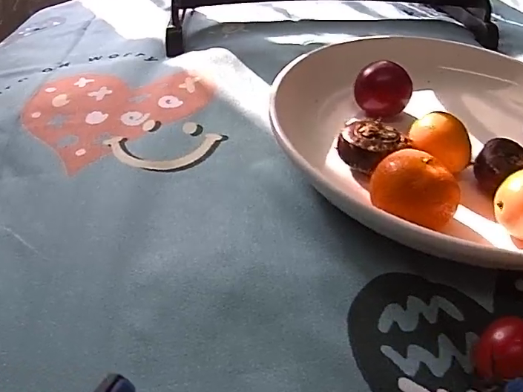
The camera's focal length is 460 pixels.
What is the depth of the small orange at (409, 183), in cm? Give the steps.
Physical size ~ 4.3 cm
Opposite edges: (376, 167), (457, 206)
Size in the image = sqrt((457 - 376)**2 + (206 - 167)**2) = 90 px
Distance = focal length * physical size / size in the image = 460 * 4.3 / 90 = 22.0 cm
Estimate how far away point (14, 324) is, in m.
0.180
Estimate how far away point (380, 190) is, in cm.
21.1
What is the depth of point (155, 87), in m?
0.334
